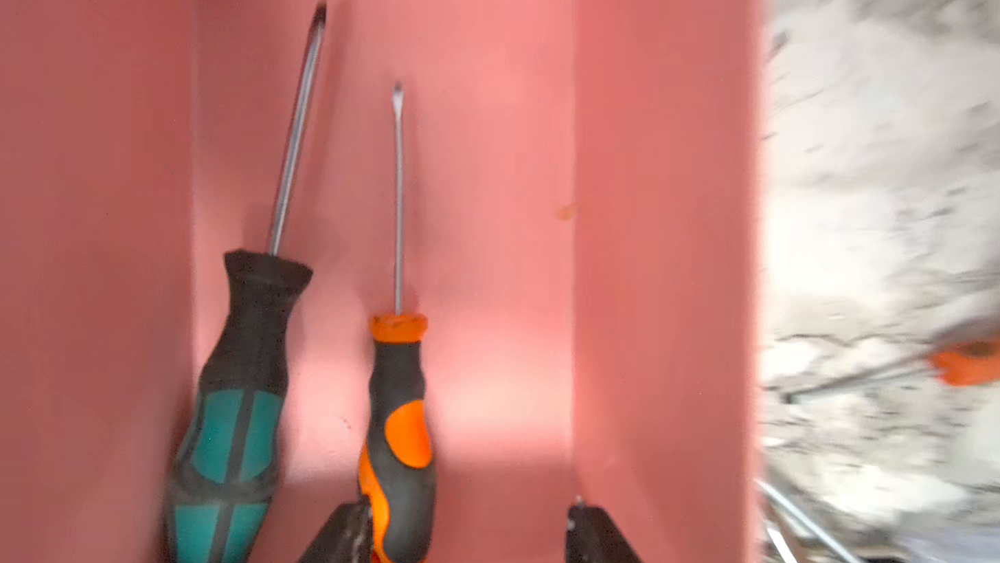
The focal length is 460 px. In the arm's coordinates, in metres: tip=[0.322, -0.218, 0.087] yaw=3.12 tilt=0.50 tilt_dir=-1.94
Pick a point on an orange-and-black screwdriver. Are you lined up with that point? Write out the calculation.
Orange-and-black screwdriver: pixel (400, 458)
Going straight down, the gripper lands at: (429, 414)
Gap right in the picture ~ -0.012 m
Gap up in the picture ~ -0.005 m
Picture right, in the arm's axes = (cos(yaw), sin(yaw)) = (cos(3.12), sin(3.12)) = (-1.000, 0.022)
Picture up, in the arm's axes = (-sin(yaw), cos(yaw)) = (-0.022, -1.000)
Move = gap right * picture right + gap up * picture up = -0.012 * (-1.000, 0.022) + (-0.005) * (-0.022, -1.000) = (0.012, 0.005) m
Goal = tip + move = (0.322, -0.218) + (0.012, 0.005) = (0.334, -0.213) m
Distance to move = sqrt(0.012**2 + 0.005**2) = 0.013 m
Lined up (within 0.02 m)? 0.013 < 0.02, so yes
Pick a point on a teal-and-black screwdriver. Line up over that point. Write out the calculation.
Teal-and-black screwdriver: pixel (229, 452)
Going straight down, the gripper lands at: (429, 414)
Gap right in the picture ~ -0.060 m
Gap up in the picture ~ 0.001 m
Picture right, in the arm's axes = (cos(yaw), sin(yaw)) = (cos(3.12), sin(3.12)) = (-1.000, 0.022)
Picture up, in the arm's axes = (-sin(yaw), cos(yaw)) = (-0.022, -1.000)
Move = gap right * picture right + gap up * picture up = -0.060 * (-1.000, 0.022) + 0.001 * (-0.022, -1.000) = (0.060, -0.002) m
Goal = tip + move = (0.322, -0.218) + (0.060, -0.002) = (0.382, -0.220) m
Distance to move = sqrt(0.060**2 + (-0.002)**2) = 0.060 m
Lined up before moving (within 0.02 m)? 0.060 >= 0.02, so no
